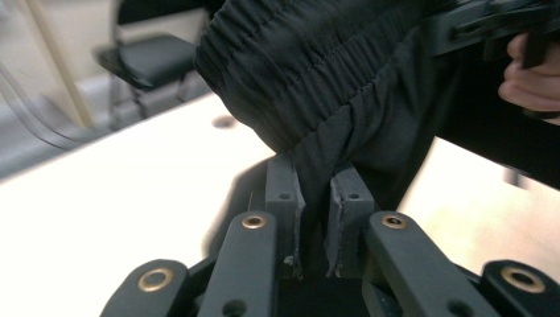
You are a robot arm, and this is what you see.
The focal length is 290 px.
camera to the surface at [45, 15] longer than camera to the gathered waistband seen at [311, 60]?
[a] No
[b] Yes
Answer: b
Need depth of the surface at [70, 144] from the camera.
[a] 62.4 cm
[b] 134.6 cm
[c] 626.1 cm
[d] 290.3 cm
Answer: b
I want to know how far the surface at [5, 219] is from the camera.
[a] 33.8 cm
[b] 120.4 cm
[c] 63.7 cm
[d] 17.9 cm
Answer: a
The surface at [304, 48] is how far from the camera?
[a] 9.1 cm
[b] 4.8 cm
Answer: a
What distance is the surface at [62, 245] from the camera at?
[a] 15.6 cm
[b] 31.9 cm
[c] 10.9 cm
[d] 22.3 cm
Answer: b
The surface at [514, 175] or the surface at [74, 77], farther from camera?
[a] the surface at [514, 175]
[b] the surface at [74, 77]
Answer: b
